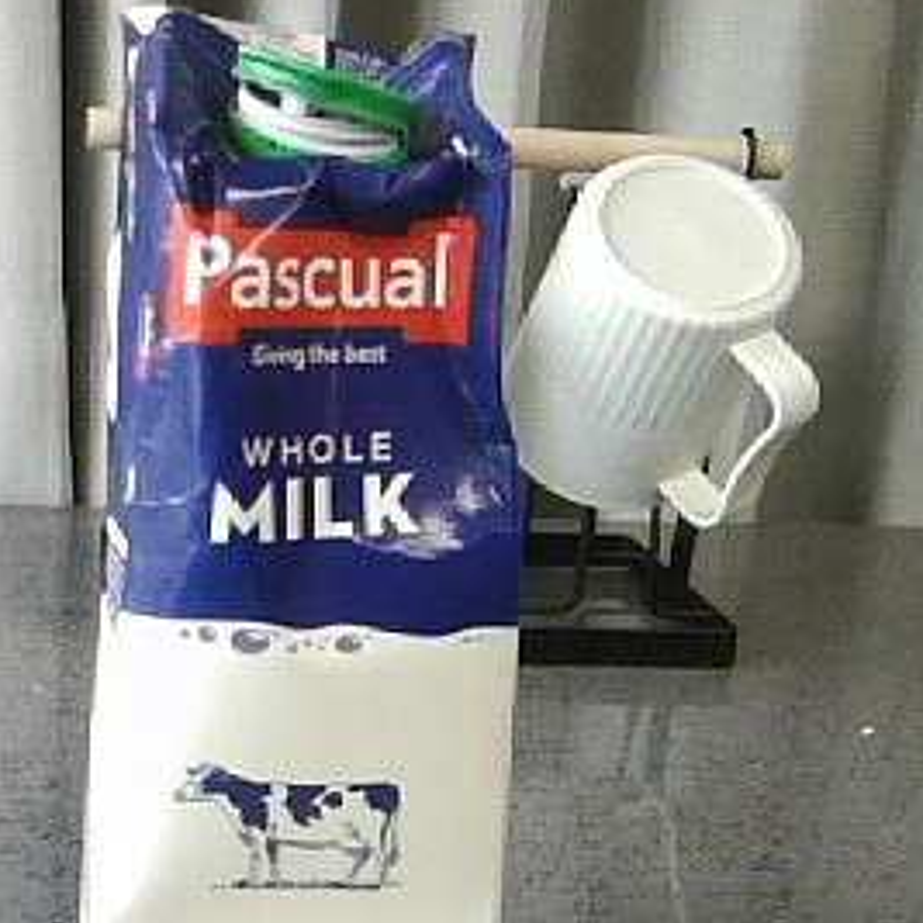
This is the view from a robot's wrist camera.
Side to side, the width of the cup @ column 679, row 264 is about 10 cm.
